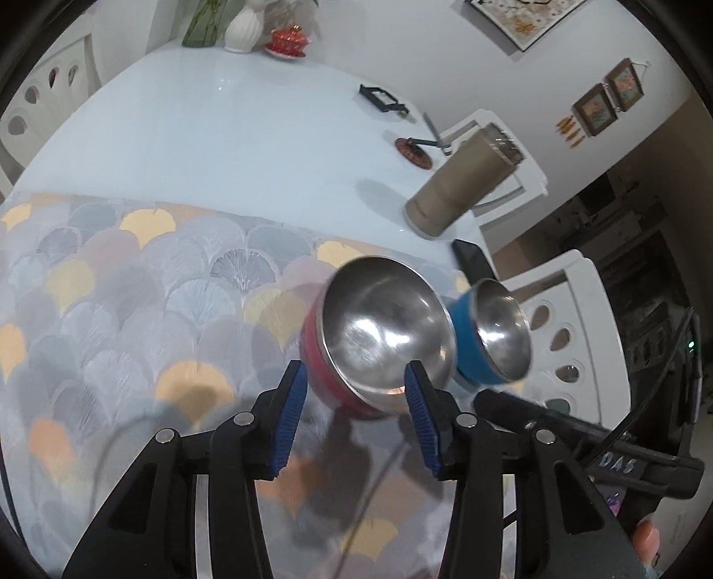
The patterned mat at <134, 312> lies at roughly 15.6 cm from the camera.
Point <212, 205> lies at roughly 23.4 cm from the camera.
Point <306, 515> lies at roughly 15.5 cm from the camera.
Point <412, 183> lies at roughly 44.2 cm from the camera.
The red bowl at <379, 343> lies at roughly 22.5 cm from the camera.
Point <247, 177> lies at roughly 27.1 cm from the camera.
